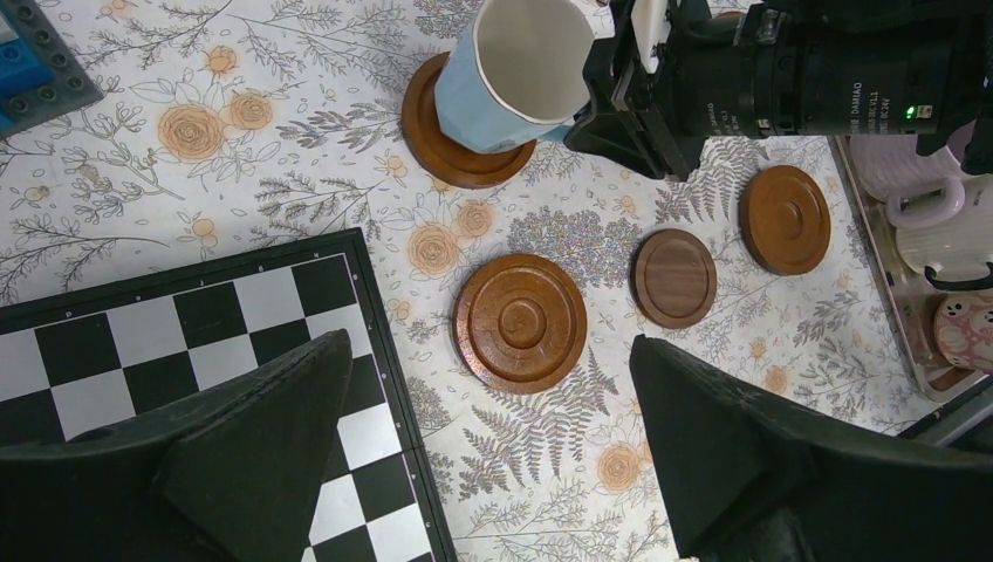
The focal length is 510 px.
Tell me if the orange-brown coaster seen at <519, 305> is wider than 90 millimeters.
yes

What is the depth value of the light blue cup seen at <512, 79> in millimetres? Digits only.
334

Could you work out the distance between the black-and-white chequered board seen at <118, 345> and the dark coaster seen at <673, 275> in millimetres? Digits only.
414

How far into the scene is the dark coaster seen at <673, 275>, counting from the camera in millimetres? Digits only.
447

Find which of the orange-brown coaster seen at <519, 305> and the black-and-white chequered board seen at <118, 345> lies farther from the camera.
orange-brown coaster

